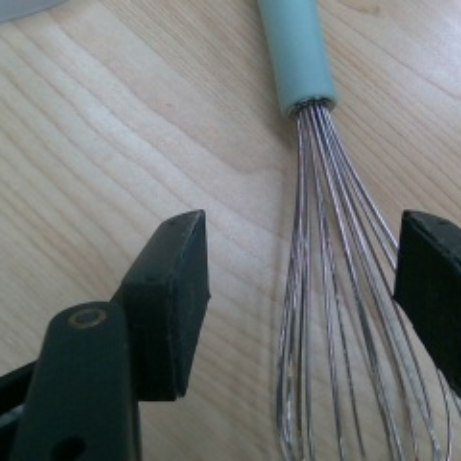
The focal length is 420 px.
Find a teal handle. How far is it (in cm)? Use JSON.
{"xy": [296, 52], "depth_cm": 15.7}
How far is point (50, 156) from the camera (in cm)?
15.0
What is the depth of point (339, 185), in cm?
17.2
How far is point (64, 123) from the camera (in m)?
0.153
